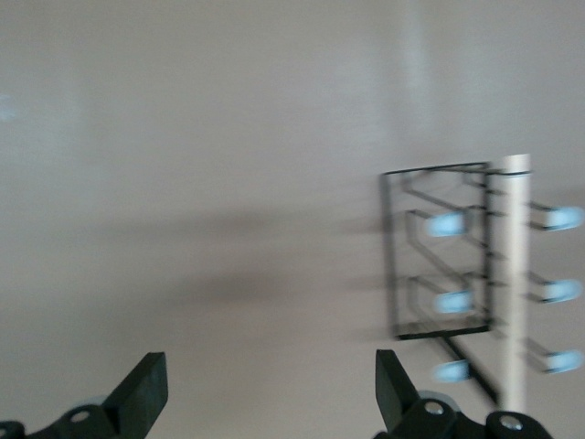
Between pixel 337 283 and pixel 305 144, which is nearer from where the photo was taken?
pixel 305 144

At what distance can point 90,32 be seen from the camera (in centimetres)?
42.3

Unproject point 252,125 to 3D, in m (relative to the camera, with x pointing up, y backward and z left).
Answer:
(0.122, -0.440, 0.053)

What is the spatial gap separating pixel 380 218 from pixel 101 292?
1.280 feet

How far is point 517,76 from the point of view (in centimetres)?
42.4

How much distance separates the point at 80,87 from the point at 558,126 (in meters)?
0.59

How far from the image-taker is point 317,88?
1.414ft

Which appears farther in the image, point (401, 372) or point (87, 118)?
point (87, 118)

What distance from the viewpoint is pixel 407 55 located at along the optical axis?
1.385ft

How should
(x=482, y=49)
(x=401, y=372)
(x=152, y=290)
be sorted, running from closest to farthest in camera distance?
(x=401, y=372), (x=482, y=49), (x=152, y=290)

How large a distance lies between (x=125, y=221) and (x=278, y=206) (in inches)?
7.99

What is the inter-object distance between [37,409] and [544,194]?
0.77m

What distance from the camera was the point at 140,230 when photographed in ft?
1.53

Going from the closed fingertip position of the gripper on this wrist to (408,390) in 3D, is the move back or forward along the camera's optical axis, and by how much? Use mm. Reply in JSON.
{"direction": "back", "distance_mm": 48}

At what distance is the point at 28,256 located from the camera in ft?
1.56

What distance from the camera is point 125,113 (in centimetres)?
44.0

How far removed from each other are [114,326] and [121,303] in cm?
3.8

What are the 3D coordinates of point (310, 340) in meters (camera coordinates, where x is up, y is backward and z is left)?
(-0.162, -0.491, -0.021)

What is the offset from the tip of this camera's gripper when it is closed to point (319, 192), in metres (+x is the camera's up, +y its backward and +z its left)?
(0.102, -0.290, -0.041)

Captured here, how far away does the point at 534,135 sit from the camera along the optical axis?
1.428 ft

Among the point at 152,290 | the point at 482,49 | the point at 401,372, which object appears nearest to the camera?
the point at 401,372

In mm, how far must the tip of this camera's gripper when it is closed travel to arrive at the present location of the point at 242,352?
358

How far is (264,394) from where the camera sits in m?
0.51

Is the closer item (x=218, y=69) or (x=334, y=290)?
(x=218, y=69)

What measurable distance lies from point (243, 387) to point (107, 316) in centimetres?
21.5

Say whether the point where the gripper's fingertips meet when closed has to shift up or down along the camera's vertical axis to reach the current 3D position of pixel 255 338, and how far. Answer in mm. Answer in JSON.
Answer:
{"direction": "down", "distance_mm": 98}

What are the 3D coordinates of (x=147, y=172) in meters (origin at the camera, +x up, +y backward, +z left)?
(0.066, -0.453, 0.190)
